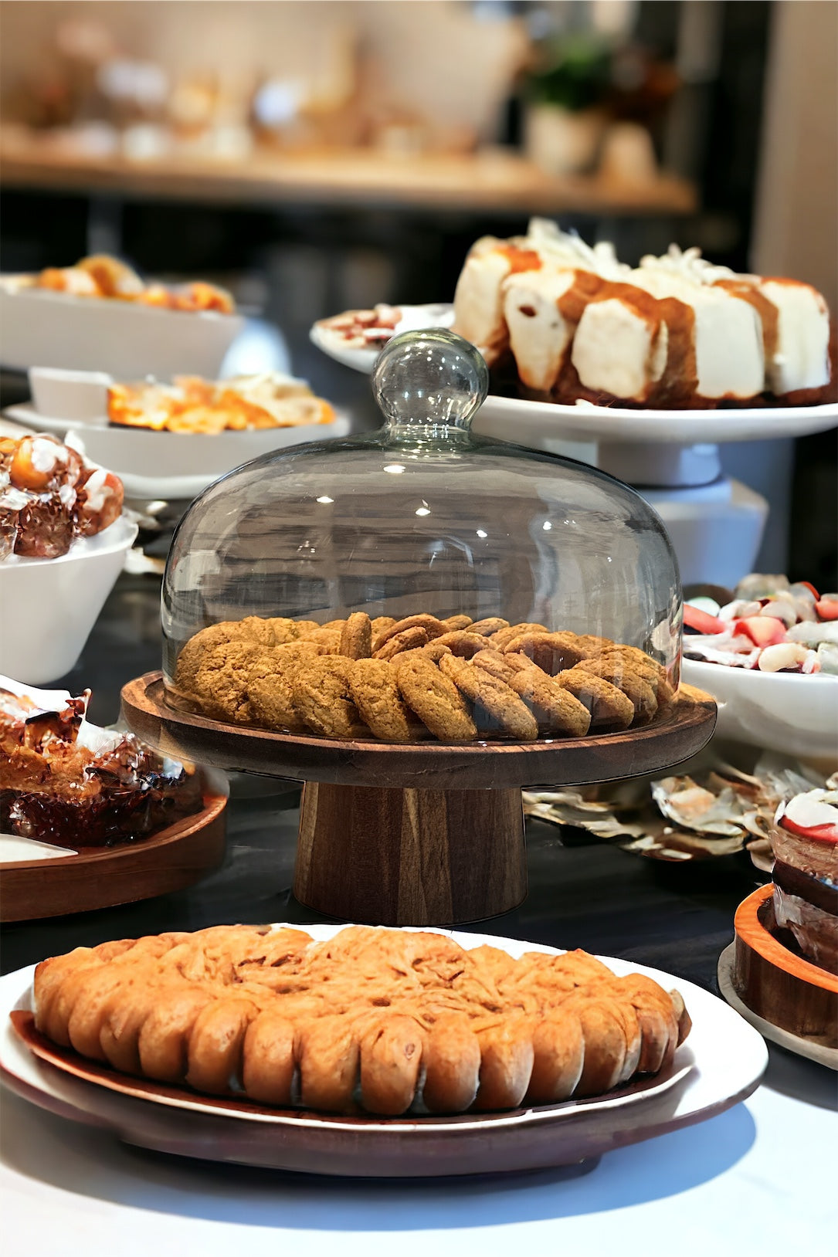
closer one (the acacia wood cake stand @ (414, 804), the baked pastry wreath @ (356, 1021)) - The baked pastry wreath.
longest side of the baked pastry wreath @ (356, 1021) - 259 mm.
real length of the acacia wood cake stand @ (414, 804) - 274 mm.
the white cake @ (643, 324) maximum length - 246 mm.
